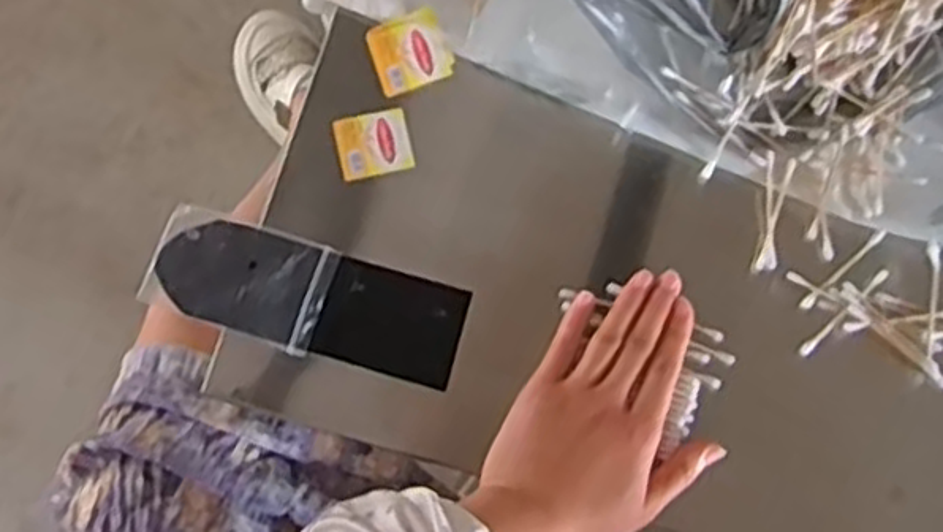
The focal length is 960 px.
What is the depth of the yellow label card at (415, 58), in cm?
59.6
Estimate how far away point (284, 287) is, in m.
0.56
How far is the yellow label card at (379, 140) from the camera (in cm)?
58.8
